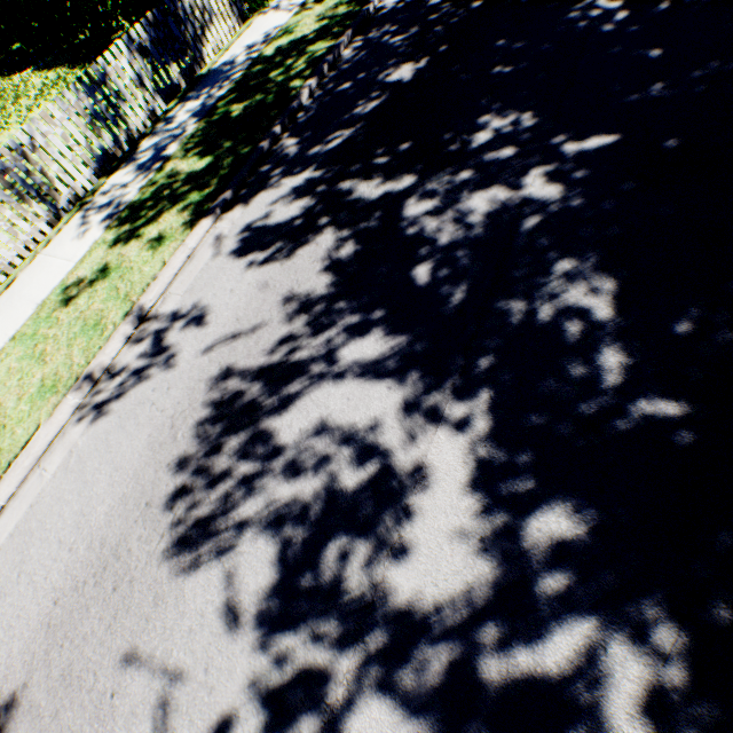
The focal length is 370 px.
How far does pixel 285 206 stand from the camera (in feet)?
18.1

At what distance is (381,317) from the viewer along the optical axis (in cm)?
412

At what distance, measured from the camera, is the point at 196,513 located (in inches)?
143

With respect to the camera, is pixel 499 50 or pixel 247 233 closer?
pixel 247 233

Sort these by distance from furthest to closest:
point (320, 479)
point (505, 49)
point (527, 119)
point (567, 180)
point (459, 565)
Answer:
point (505, 49) > point (527, 119) > point (567, 180) > point (320, 479) > point (459, 565)

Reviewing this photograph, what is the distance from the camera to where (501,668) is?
8.31 ft

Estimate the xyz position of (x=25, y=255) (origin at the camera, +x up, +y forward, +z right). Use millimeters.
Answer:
(1997, 6621, -6156)

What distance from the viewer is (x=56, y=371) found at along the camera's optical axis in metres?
4.97

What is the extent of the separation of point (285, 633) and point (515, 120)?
21.3 feet

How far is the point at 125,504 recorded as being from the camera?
12.8ft

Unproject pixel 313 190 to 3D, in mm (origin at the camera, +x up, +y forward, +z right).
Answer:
(2642, 5508, -800)

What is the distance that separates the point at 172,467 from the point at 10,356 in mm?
3653

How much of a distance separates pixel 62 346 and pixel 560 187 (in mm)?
6885

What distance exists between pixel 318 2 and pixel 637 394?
421 inches

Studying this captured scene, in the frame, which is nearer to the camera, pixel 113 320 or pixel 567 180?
pixel 567 180

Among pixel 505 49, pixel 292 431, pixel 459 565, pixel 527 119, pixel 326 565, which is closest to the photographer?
pixel 459 565

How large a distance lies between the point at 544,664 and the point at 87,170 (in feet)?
32.6

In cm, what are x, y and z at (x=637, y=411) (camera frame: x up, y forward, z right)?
(-37, 304, 224)

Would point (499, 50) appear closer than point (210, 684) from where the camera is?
No

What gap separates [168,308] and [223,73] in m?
6.30

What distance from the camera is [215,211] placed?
226 inches

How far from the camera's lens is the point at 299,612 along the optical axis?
3.00 m

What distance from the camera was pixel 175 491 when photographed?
380cm
